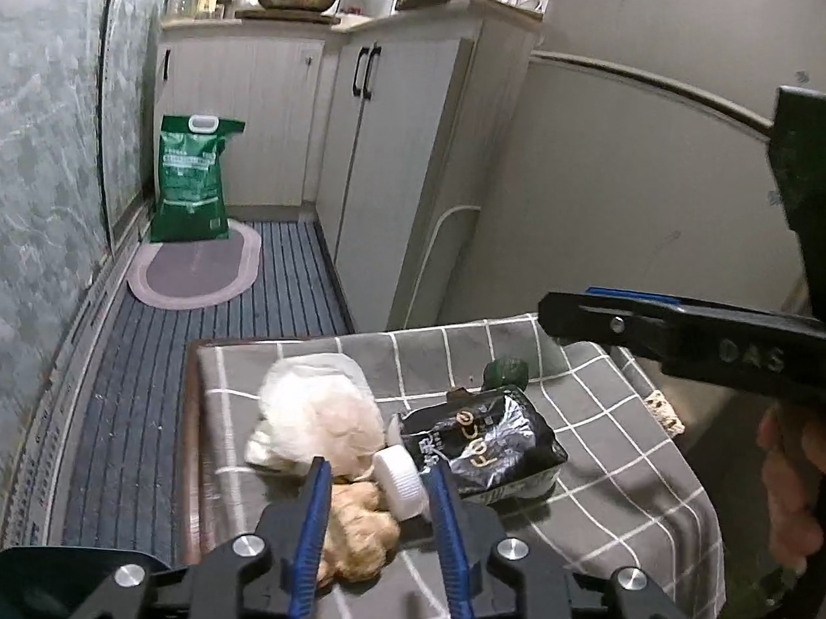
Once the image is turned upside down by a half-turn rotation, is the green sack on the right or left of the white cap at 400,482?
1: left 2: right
2
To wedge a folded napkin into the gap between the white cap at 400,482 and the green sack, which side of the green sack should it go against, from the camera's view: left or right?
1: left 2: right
2
